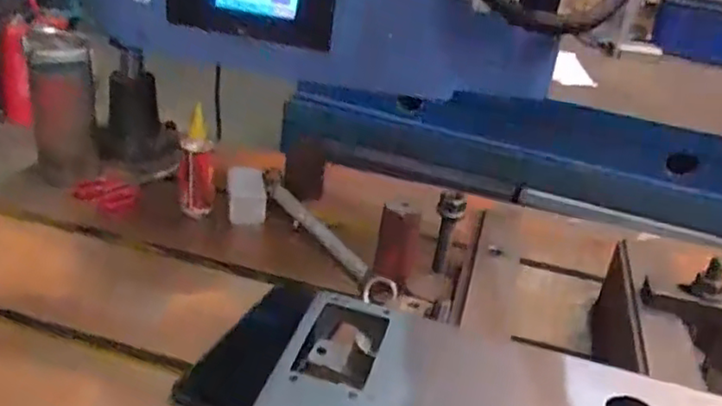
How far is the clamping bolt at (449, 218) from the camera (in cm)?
59.6
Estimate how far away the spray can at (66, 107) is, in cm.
83.9
